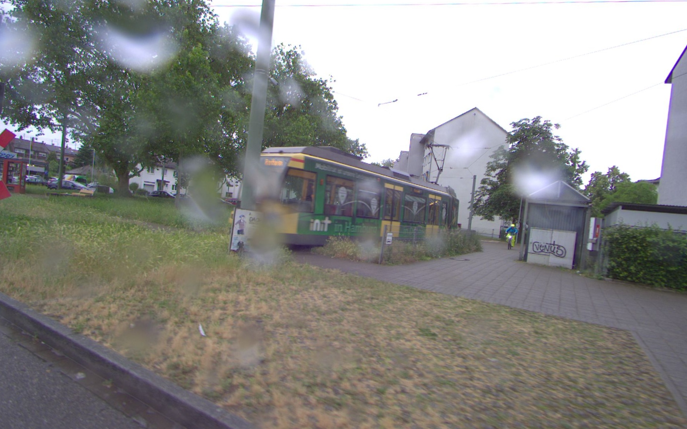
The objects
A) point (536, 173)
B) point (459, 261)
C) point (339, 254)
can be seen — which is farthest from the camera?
point (536, 173)

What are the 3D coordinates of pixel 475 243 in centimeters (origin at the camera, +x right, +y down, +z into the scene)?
(736, 157, 2085)

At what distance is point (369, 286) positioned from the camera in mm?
7171

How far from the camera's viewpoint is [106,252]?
18.2 ft

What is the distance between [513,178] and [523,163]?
2422 millimetres

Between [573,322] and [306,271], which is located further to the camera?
[306,271]

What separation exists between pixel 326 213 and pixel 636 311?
27.2ft

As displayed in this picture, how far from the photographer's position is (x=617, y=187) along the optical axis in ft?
219

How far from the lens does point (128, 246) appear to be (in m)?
6.73

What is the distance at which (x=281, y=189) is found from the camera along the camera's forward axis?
36.5ft

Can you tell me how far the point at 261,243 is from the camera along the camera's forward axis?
806 cm

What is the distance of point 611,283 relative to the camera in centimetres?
1082

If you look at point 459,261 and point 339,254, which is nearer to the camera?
point 339,254

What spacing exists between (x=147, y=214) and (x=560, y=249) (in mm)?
17365

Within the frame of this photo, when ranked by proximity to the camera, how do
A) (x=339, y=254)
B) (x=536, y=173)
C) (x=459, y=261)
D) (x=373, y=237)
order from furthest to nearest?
(x=536, y=173) > (x=373, y=237) > (x=459, y=261) > (x=339, y=254)

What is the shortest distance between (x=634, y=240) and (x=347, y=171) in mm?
8973

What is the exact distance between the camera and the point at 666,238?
426 inches

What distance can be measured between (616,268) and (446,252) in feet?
19.1

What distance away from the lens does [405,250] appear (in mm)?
12125

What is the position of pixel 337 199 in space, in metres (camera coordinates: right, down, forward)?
(-0.21, -0.48, 12.71)

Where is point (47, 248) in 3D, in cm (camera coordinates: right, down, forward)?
(-443, 49, 559)

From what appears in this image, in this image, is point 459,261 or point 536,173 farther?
point 536,173

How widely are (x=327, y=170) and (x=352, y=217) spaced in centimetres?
209
